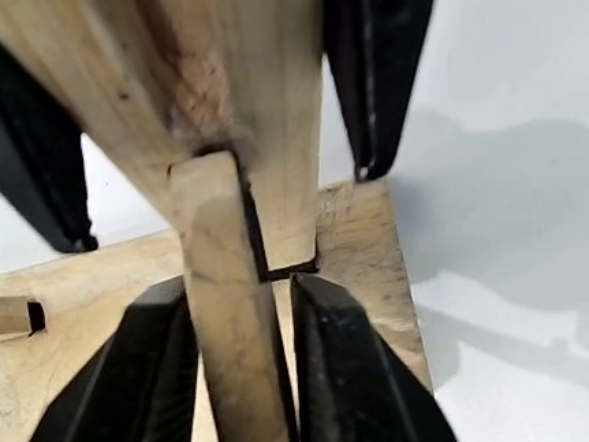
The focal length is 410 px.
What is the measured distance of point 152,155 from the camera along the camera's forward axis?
3.05 inches

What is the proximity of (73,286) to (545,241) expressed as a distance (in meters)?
0.202

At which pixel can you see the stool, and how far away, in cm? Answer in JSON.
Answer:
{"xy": [230, 51], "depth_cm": 6.4}

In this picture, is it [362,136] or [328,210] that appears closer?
[362,136]

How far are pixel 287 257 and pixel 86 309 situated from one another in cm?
10.4

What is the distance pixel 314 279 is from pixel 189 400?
0.119 ft

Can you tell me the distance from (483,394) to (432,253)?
61mm

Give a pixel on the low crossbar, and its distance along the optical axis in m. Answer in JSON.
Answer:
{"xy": [230, 368], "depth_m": 0.068}

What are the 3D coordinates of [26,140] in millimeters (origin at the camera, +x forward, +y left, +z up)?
(60, 40, 12)

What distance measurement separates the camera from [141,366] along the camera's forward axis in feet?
0.199

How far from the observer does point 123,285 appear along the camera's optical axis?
181 mm

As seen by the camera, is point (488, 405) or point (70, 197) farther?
point (488, 405)

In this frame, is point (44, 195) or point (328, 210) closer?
point (44, 195)

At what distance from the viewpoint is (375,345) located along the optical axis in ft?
0.217

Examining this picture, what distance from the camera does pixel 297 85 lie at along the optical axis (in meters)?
0.074

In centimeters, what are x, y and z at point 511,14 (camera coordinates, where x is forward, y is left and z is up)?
(17.2, -8.0, 7.6)

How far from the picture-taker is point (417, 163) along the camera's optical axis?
0.178 m

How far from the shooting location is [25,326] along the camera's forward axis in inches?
7.10

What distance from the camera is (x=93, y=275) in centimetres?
18.3
